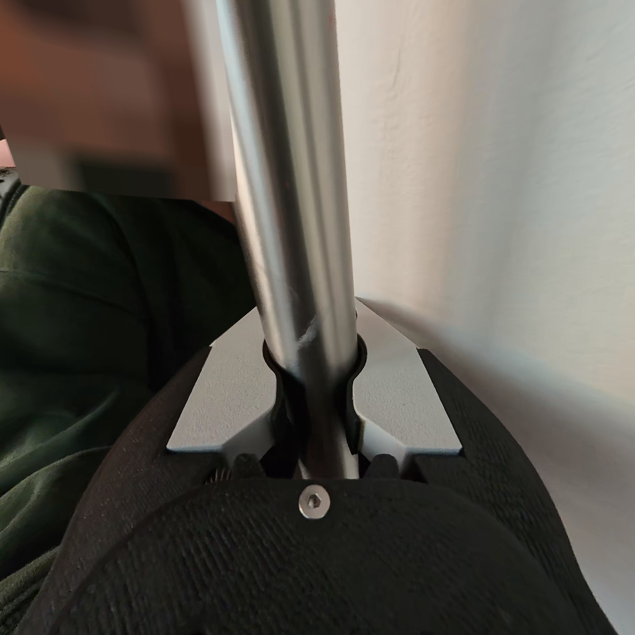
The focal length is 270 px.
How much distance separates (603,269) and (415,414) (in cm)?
5.7

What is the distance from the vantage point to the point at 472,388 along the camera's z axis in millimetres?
113

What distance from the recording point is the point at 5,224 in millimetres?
343

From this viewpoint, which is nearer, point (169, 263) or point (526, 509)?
point (526, 509)

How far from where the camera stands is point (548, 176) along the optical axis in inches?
2.65

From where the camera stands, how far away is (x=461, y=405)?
0.073 meters

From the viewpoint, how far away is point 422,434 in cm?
6.6

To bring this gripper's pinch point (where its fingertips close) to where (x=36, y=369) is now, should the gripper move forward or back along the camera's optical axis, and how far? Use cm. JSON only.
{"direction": "forward", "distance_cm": 19.1}

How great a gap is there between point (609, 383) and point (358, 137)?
12.3 cm

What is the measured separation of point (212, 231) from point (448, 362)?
0.476 m

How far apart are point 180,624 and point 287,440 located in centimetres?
6.2

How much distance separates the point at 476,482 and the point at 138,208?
511mm

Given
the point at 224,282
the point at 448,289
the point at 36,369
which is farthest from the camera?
the point at 224,282

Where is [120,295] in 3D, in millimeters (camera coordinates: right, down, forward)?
(-300, -33, 406)

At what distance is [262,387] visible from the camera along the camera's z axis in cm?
7.9

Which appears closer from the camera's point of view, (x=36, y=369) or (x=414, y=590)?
(x=414, y=590)

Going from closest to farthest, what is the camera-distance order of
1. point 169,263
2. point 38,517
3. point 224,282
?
1. point 38,517
2. point 169,263
3. point 224,282

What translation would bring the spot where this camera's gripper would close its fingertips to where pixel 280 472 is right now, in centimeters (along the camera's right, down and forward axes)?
(-1.5, 7.7, -4.5)

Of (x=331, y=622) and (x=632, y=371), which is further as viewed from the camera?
(x=632, y=371)

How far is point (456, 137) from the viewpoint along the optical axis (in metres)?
0.082

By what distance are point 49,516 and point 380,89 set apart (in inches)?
14.09

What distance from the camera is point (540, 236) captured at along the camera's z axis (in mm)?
73

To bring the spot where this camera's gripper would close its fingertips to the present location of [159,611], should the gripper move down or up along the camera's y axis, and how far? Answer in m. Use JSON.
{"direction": "down", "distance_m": 0.056}

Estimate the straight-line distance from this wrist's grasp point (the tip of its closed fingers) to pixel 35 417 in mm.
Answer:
399

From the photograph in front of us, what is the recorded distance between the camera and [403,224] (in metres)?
0.108

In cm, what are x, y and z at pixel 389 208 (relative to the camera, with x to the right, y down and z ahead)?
(3.0, -4.6, 11.2)

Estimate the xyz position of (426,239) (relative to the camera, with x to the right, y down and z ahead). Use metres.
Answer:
(0.042, -0.030, 0.102)
